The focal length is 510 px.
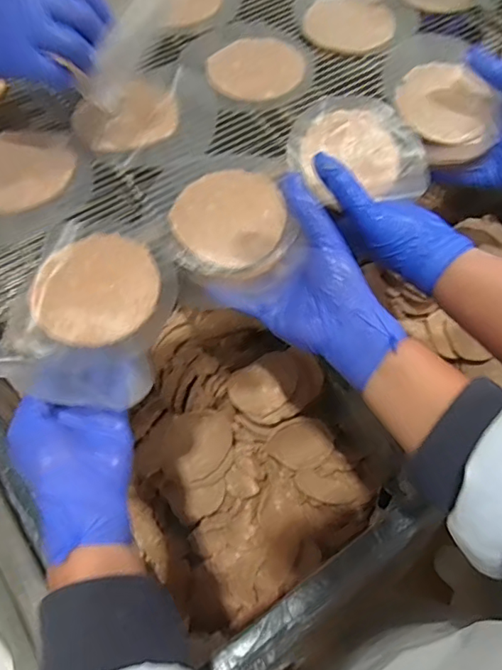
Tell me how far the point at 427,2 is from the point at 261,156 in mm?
263

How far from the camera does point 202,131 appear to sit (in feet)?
1.49

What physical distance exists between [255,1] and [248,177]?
0.26m

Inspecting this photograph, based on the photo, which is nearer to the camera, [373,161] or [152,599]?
[152,599]

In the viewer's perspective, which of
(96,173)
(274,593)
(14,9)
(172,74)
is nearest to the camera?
(14,9)

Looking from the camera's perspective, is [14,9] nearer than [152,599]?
No

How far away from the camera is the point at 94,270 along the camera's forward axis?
0.38 metres

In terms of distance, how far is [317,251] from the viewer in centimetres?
37.4

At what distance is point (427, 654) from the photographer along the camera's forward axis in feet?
0.90

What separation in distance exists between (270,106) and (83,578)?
41.0 cm

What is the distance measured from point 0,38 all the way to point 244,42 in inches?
8.75

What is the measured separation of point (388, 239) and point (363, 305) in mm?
65

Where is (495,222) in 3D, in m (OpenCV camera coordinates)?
(0.326, -0.149, 0.681)

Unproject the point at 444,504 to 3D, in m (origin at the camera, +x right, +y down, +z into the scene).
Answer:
(0.130, 0.114, 0.330)

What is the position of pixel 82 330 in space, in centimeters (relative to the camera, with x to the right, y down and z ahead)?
(-11.5, -0.2, 36.3)

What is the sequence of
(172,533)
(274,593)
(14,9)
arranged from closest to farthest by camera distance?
(14,9), (274,593), (172,533)

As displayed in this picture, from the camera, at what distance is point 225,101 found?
1.560ft

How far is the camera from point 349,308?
1.188 feet

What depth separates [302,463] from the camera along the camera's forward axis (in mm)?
631

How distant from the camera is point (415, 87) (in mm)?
470

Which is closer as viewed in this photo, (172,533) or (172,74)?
(172,74)

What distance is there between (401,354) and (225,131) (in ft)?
0.81

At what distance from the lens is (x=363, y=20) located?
522mm
